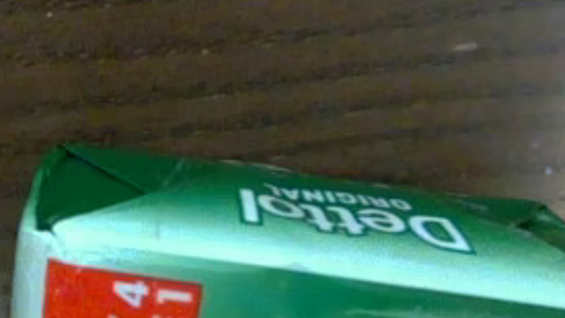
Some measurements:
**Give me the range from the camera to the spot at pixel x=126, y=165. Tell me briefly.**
63 millimeters from the camera.

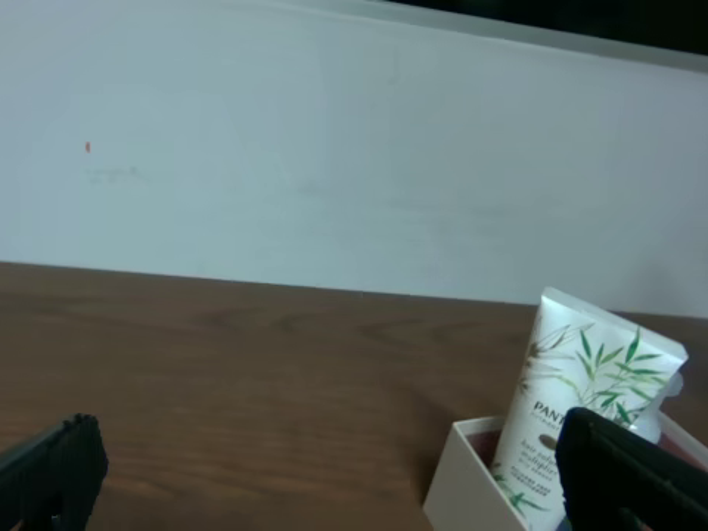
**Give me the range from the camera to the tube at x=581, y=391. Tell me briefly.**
288 millimeters from the camera.

